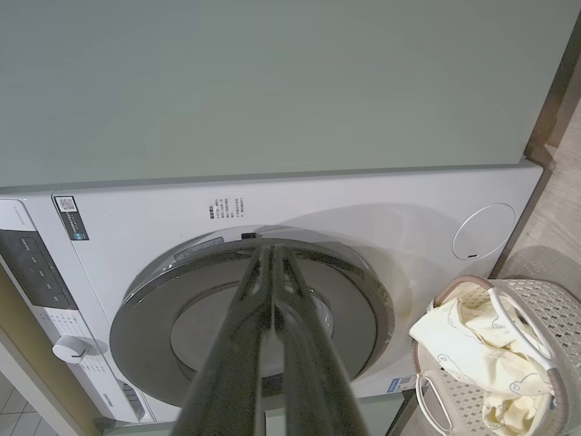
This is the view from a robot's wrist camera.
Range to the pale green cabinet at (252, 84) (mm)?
Approximately 324 millimeters.
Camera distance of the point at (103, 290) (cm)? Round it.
Close to 43 centimeters.
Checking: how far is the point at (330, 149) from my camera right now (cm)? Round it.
Looks like 38 centimeters.
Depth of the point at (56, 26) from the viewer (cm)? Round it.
Roughly 26 centimeters from the viewpoint.
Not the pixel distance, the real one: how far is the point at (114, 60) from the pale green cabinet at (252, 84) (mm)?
That's roughly 144 millimeters.
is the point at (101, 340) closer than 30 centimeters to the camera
no
